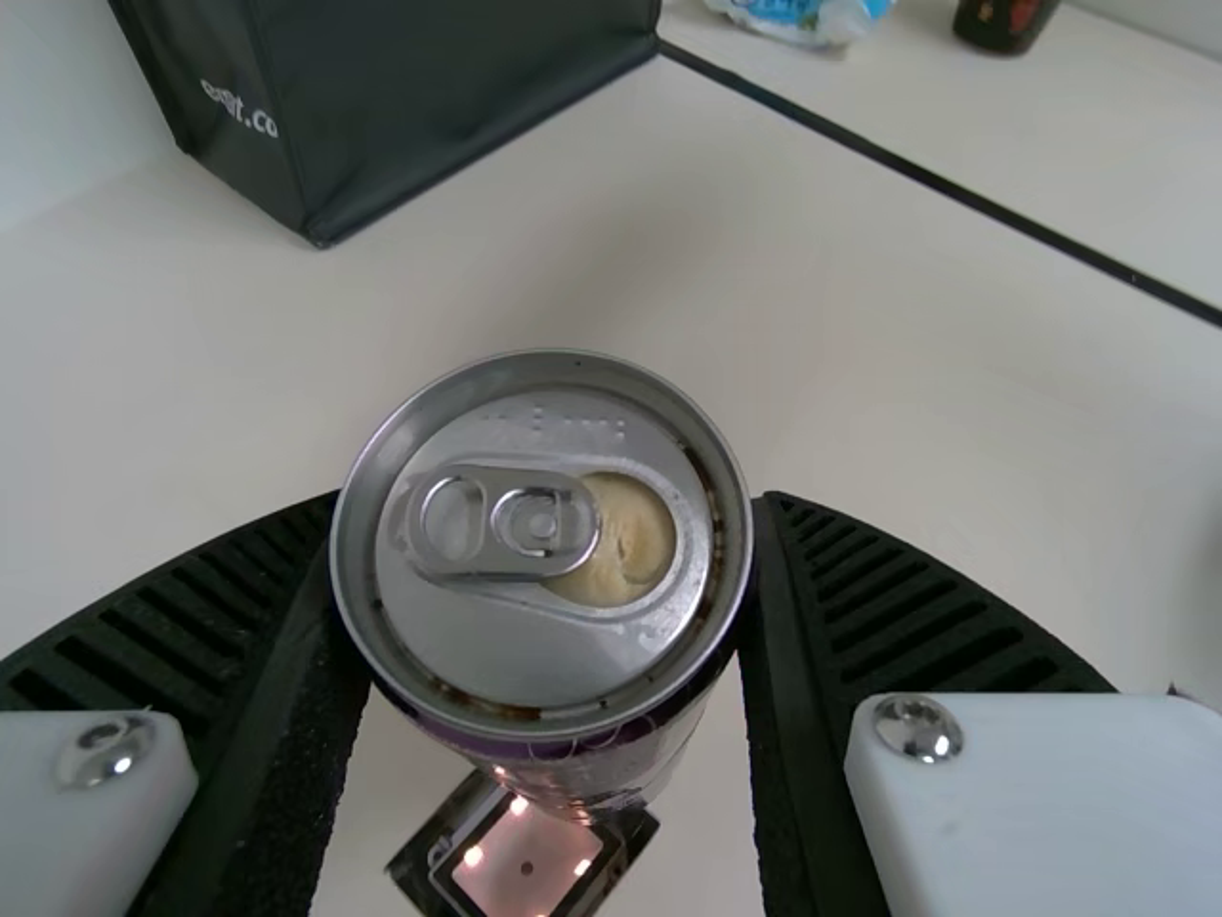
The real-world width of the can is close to 6 cm.
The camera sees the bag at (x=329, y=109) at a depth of 35 cm.
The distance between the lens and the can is 10 cm.
